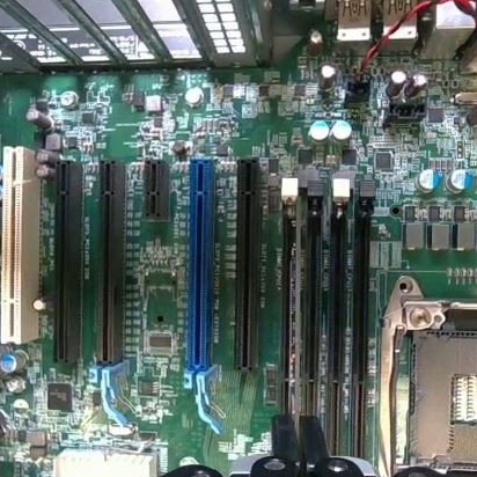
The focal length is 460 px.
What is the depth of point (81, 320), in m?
0.208
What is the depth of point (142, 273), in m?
0.207
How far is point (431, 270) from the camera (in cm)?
19.5
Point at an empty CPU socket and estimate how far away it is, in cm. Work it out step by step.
Pixel: (469, 391)
Edge pixels: (470, 466), (475, 332)
Size in the image = sqrt((475 - 470)^2 + (466 - 332)^2) = 134 px
Physical size ≈ 5.7 cm
Depth = focal length * physical size / size in the image = 460 * 5.7 / 134 = 19.6 cm
